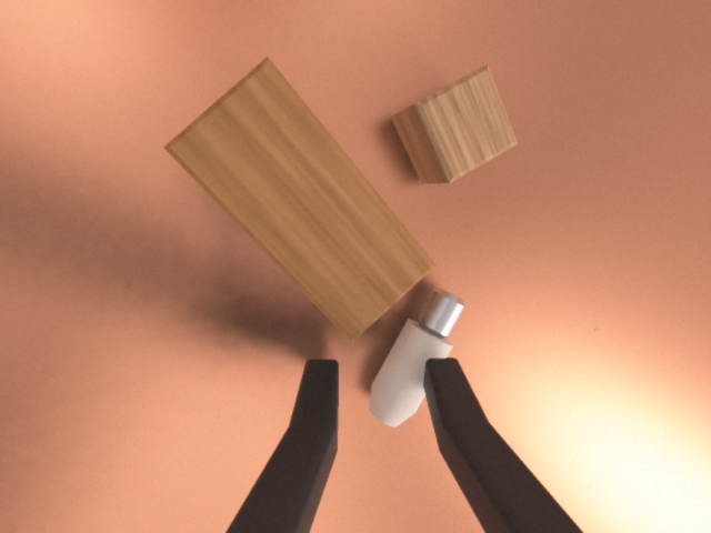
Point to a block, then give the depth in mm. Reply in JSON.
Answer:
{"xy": [301, 200], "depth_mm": 99}

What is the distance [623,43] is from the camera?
13.3 centimetres

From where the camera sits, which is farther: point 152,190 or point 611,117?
point 611,117

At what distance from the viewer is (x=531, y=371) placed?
150mm

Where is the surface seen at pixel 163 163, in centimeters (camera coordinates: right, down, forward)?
(-5.2, -2.8, 11.1)

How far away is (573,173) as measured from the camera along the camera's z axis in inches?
5.45

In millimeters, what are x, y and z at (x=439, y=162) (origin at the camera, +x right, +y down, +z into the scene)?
(22, -27, 106)

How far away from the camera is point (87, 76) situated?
0.103 meters

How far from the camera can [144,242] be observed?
4.46 inches

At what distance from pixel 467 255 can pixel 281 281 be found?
0.062 metres

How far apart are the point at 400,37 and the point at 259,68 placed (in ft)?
0.159

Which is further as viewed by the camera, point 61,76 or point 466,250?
point 466,250

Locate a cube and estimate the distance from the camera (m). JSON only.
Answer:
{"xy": [456, 128], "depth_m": 0.104}

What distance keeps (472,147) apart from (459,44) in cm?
3.9

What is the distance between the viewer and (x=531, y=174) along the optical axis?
135mm

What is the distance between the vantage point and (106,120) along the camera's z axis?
4.16 inches

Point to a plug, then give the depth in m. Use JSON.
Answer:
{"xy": [412, 356], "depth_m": 0.122}

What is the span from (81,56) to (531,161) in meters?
0.133

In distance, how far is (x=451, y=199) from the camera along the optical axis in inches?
5.14

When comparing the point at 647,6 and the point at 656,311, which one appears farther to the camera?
the point at 656,311
